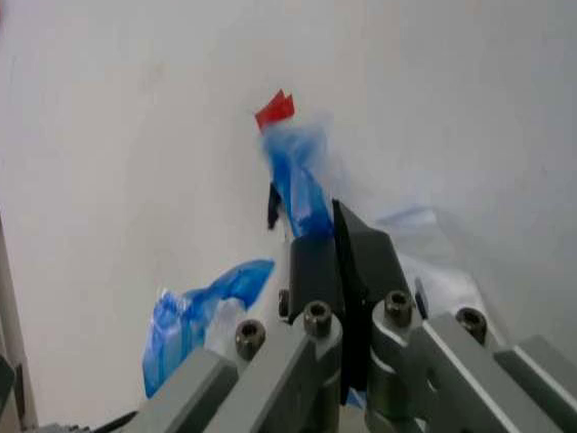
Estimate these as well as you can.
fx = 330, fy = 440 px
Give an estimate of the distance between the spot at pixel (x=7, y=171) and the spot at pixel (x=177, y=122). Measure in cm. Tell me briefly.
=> Close to 59.3cm.
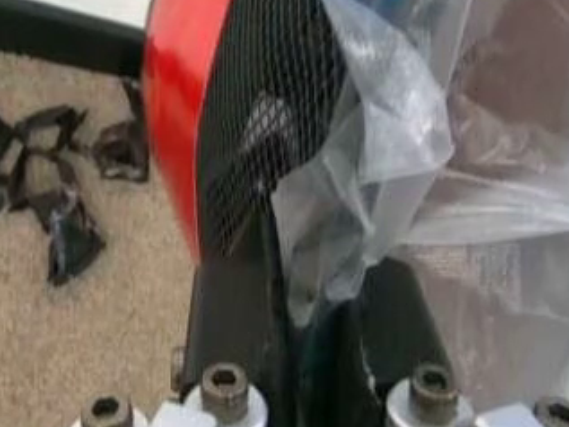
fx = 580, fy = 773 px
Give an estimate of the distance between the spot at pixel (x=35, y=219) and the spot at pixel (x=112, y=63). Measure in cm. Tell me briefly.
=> Close to 14.4cm.
